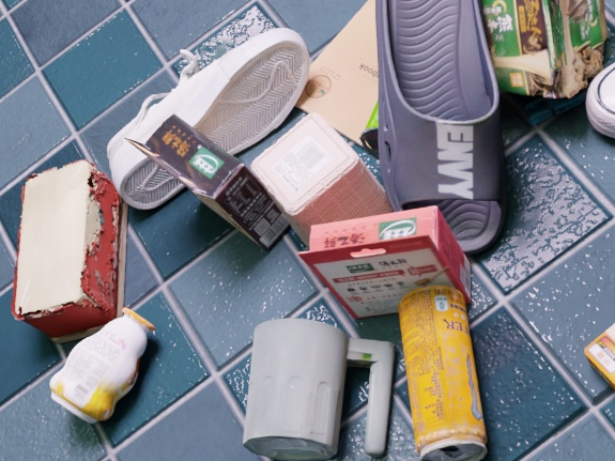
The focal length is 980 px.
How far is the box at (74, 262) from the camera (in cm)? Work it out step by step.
Opposite edges: (73, 161), (66, 341)
Physical size across the view ≈ 18.0 cm
Size in pixels = √((73 - 66)² + (341 - 161)²) = 180 px
Depth = focal length × physical size / size in pixels = 980 × 18.0 / 180 = 98.0 cm
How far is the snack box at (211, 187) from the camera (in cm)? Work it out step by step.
Opposite edges: (155, 131), (284, 231)
Physical size across the view ≈ 15.4 cm
Size in pixels = √((284 - 155)² + (231 - 131)²) = 163 px
Depth = focal length × physical size / size in pixels = 980 × 15.4 / 163 = 92.6 cm
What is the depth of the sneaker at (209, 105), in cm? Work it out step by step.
Opposite edges: (109, 168), (304, 41)
Physical size across the view ≈ 23.7 cm
Size in pixels = √((304 - 109)² + (168 - 41)²) = 233 px
Depth = focal length × physical size / size in pixels = 980 × 23.7 / 233 = 99.7 cm
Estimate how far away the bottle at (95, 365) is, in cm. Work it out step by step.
Opposite edges: (140, 315), (70, 412)
Physical size across the view ≈ 11.3 cm
Size in pixels = √((140 - 70)² + (412 - 315)²) = 120 px
Depth = focal length × physical size / size in pixels = 980 × 11.3 / 120 = 92.3 cm
